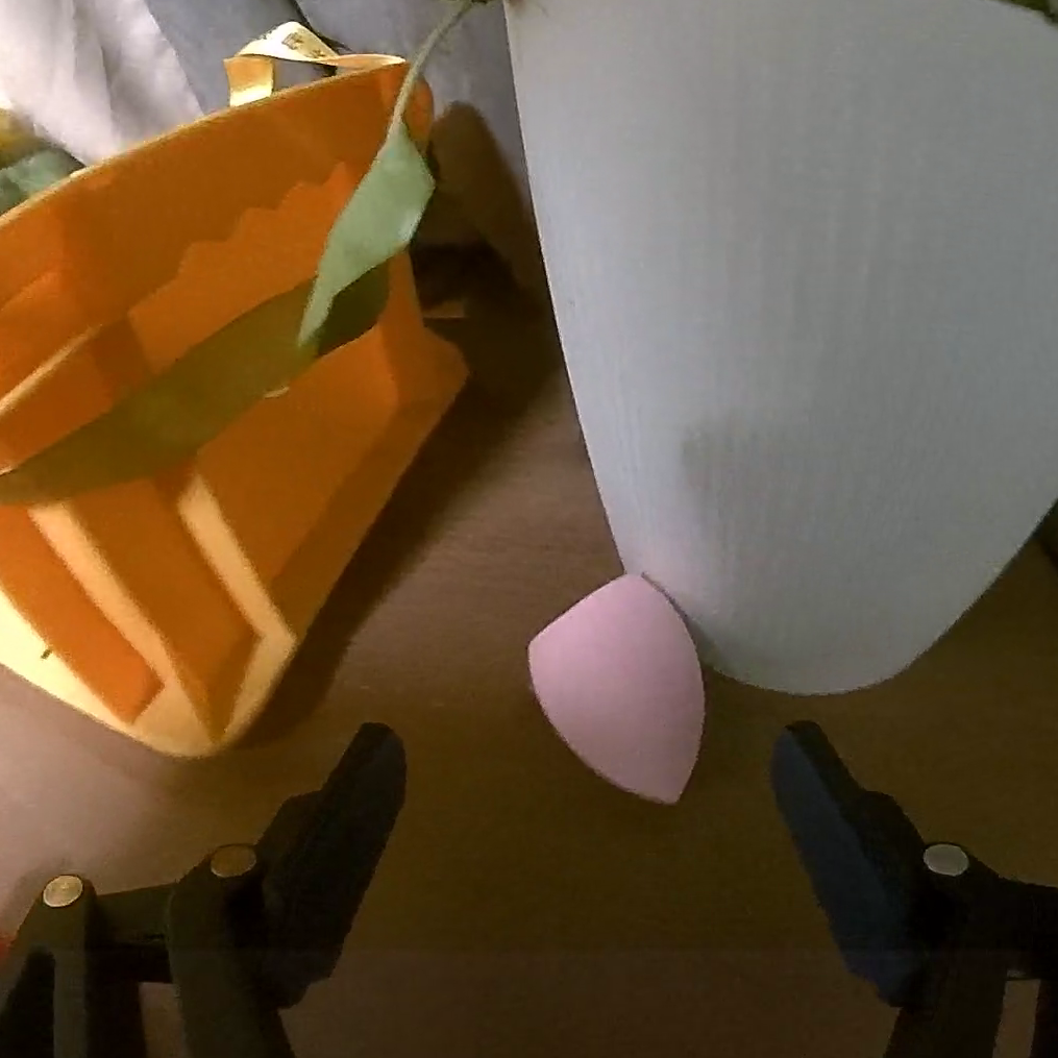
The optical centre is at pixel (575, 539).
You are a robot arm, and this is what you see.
Where would the pink sponge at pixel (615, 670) be in the camera's coordinate system (x right, y down, z forward)? Give x, y, z in m.

[0.006, 0.024, 0.133]

